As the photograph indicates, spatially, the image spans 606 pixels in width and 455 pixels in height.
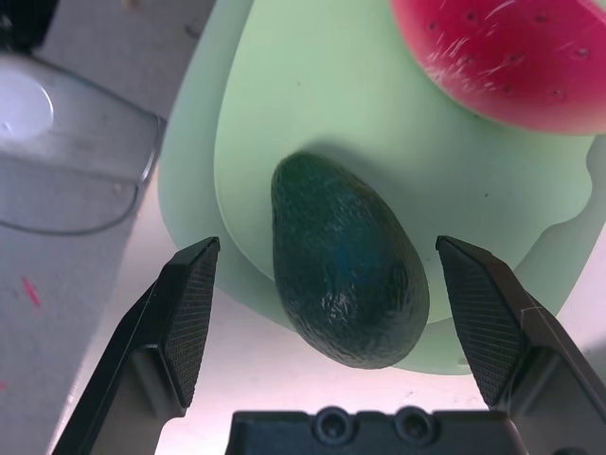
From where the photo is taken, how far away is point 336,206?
0.134 metres

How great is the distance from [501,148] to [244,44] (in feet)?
0.440

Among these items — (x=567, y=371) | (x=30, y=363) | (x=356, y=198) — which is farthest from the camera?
(x=30, y=363)

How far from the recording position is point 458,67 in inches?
6.06

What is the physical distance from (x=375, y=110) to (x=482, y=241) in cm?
8.0

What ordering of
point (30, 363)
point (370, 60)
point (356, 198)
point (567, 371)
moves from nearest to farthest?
point (567, 371)
point (356, 198)
point (370, 60)
point (30, 363)

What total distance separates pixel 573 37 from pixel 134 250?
0.203 meters

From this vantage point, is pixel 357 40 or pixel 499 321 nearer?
pixel 499 321

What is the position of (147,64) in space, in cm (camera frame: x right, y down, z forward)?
(-34.5, -37.2, 84.9)

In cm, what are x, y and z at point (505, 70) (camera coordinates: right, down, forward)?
(8.0, -6.0, 14.2)

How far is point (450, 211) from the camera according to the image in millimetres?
176

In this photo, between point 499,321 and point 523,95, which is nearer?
point 499,321

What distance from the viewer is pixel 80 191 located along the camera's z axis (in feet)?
3.088

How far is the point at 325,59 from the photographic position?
0.181 m

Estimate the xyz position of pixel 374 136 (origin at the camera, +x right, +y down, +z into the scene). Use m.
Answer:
(0.037, -0.044, 0.180)

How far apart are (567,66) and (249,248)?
147mm

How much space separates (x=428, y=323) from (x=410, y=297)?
59 millimetres

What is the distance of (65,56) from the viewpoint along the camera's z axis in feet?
2.773

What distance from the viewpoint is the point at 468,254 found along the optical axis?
0.349 ft

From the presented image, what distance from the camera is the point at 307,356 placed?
182 mm

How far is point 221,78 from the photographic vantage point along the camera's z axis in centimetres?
18.6

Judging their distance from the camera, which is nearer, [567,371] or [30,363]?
[567,371]

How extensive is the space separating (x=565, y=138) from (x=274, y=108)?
139 mm
